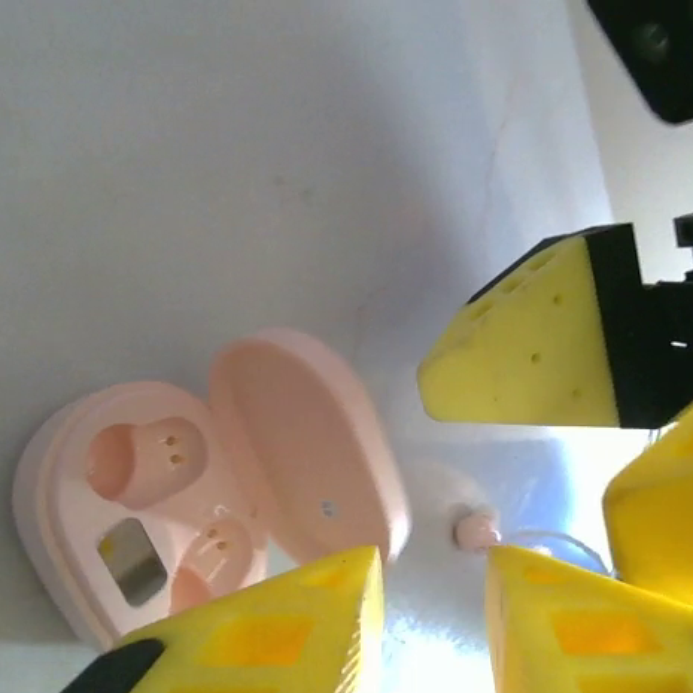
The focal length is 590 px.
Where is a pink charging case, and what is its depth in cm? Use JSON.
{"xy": [125, 514], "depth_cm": 10.6}
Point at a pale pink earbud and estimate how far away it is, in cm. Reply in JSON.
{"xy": [473, 528], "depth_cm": 24.1}
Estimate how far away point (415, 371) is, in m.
0.227
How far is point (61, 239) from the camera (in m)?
0.118
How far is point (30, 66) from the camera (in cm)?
11.7
